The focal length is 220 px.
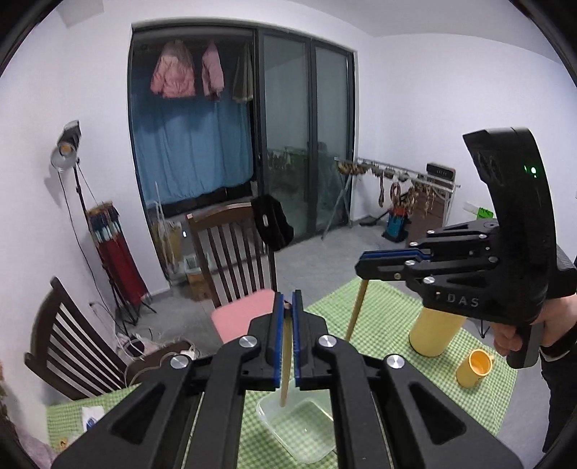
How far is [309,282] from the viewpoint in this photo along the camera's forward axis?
2016mm

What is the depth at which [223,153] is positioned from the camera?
2.822m

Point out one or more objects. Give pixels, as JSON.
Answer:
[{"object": "wooden chopstick", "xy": [284, 364]}, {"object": "clear plastic container", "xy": [307, 429]}]

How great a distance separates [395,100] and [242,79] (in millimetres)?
1833

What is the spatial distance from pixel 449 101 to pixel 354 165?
55.50 inches

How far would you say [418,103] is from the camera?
1.827m

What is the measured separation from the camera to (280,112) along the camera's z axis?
1855 millimetres

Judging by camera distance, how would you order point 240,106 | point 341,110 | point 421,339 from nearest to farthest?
point 421,339 < point 341,110 < point 240,106

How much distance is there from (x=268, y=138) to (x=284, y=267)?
128.0cm

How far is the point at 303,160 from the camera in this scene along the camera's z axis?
2256 millimetres

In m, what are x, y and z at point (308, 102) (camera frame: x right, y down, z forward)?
(0.232, -1.433, 1.919)

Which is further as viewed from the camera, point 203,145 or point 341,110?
point 203,145

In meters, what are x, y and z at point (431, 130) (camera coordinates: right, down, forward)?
(1.638, -1.268, 1.851)

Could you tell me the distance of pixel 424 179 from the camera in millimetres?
1684

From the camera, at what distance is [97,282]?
1192 millimetres

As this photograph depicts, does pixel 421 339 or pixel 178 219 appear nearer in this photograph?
pixel 421 339

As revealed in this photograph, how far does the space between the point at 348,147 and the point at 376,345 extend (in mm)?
2481

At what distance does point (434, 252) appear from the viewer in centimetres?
14.8
